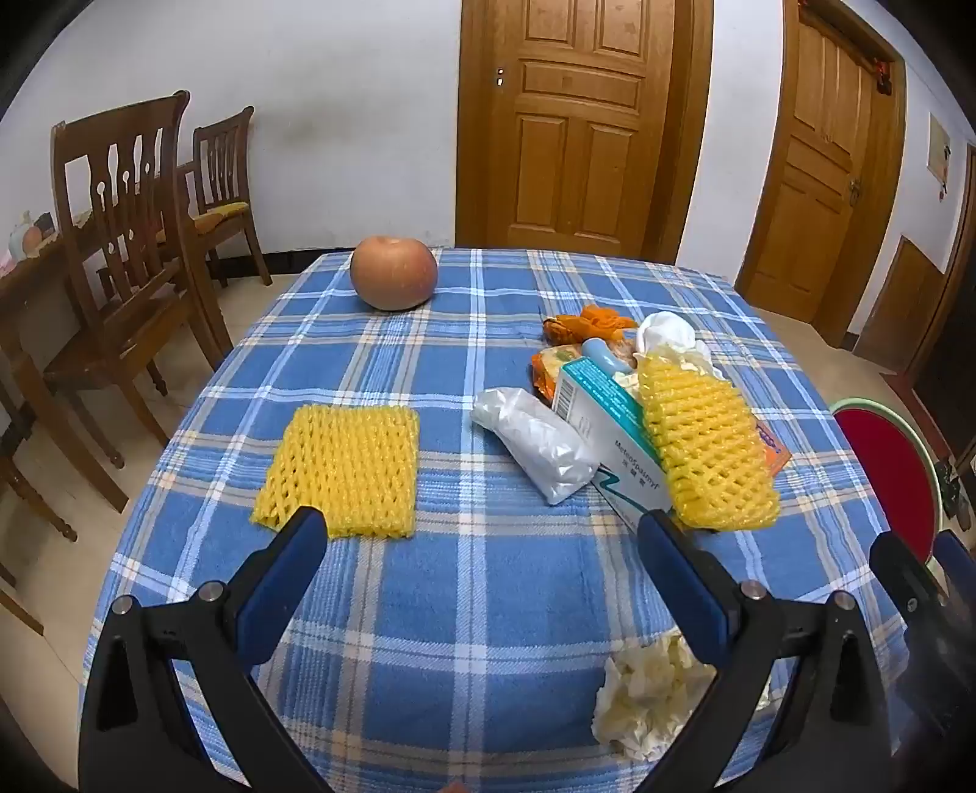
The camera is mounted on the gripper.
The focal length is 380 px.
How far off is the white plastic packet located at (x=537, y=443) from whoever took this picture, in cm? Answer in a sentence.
Relative to the camera, the white plastic packet located at (x=537, y=443) sits at a depth of 17.8 cm.
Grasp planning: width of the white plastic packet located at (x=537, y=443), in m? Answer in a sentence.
The width across the white plastic packet located at (x=537, y=443) works out to 0.031 m.
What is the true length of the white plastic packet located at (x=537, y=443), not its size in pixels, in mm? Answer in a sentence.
The estimate for the length of the white plastic packet located at (x=537, y=443) is 72 mm.
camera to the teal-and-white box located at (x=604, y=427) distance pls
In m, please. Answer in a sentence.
Along the camera's viewing axis, the teal-and-white box located at (x=604, y=427) is 0.171 m out.
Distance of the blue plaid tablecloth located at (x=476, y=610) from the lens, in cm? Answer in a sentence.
In this image, the depth of the blue plaid tablecloth located at (x=476, y=610) is roughly 14.4 cm.
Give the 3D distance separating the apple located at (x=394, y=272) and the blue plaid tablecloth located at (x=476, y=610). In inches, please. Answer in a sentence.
The real-world distance between the apple located at (x=394, y=272) and the blue plaid tablecloth located at (x=476, y=610) is approximately 9.9 in.
